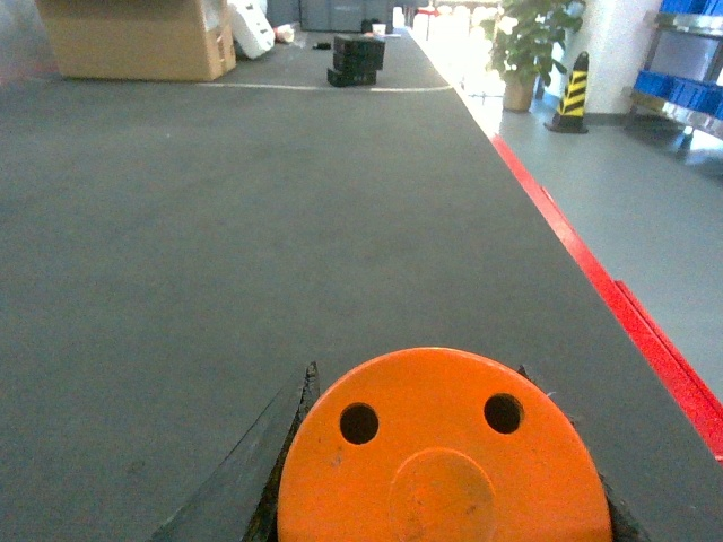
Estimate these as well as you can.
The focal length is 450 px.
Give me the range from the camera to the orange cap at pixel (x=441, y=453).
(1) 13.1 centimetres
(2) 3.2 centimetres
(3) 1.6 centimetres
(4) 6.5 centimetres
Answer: (4) 6.5 centimetres
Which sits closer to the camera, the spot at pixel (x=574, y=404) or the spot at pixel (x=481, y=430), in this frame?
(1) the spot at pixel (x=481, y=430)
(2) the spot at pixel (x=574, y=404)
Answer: (1) the spot at pixel (x=481, y=430)
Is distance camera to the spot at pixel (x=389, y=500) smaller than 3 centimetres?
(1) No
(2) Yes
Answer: (1) No
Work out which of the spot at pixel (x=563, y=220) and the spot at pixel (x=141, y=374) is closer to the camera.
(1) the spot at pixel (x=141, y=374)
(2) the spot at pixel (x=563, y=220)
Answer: (1) the spot at pixel (x=141, y=374)
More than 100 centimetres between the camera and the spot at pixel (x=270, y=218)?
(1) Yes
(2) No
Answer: (2) No
